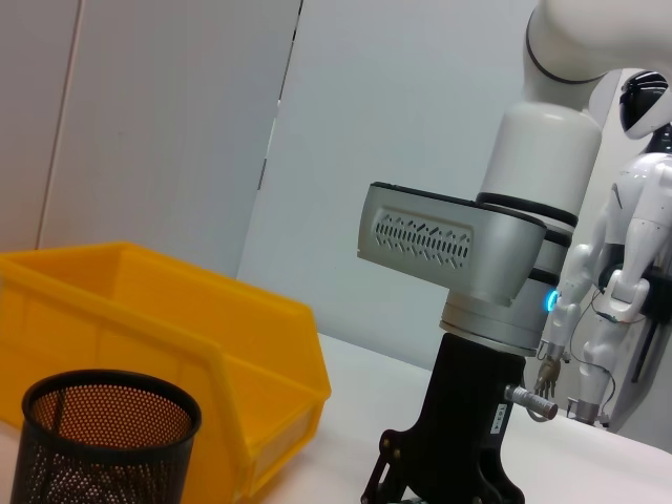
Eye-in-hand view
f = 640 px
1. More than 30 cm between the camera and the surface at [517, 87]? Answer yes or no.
yes
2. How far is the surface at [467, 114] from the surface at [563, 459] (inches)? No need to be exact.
16 in
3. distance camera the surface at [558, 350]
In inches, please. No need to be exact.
91 in
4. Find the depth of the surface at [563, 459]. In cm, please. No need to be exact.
65 cm
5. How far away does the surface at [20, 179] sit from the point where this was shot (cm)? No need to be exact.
47 cm
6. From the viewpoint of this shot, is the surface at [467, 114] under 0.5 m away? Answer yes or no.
no
